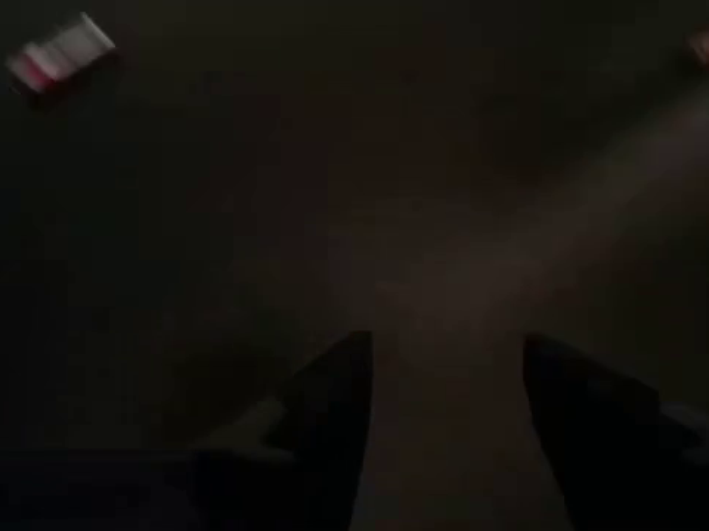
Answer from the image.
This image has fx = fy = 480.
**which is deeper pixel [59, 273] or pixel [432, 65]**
pixel [432, 65]

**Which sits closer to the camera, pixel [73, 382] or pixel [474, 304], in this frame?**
pixel [73, 382]

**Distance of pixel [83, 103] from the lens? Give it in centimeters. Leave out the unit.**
22.7

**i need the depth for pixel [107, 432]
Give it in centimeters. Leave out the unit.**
21.0

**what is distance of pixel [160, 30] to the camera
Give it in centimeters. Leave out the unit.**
23.8

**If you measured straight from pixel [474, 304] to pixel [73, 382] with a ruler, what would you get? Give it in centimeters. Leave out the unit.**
18.6

